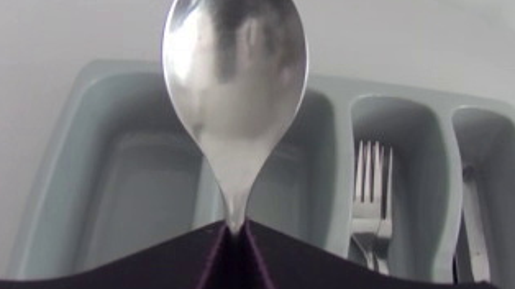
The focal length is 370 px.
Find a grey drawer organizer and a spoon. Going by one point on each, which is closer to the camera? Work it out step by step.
Grey drawer organizer: at (125, 191), depth ~ 22.3 cm
Spoon: at (233, 35), depth ~ 9.4 cm
Comparison: 9.4 < 22.3
Closer to the camera: spoon
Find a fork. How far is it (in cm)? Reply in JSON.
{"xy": [373, 181], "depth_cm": 21.8}
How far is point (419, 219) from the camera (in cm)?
19.7
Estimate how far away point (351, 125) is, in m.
0.192
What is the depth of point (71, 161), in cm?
18.8
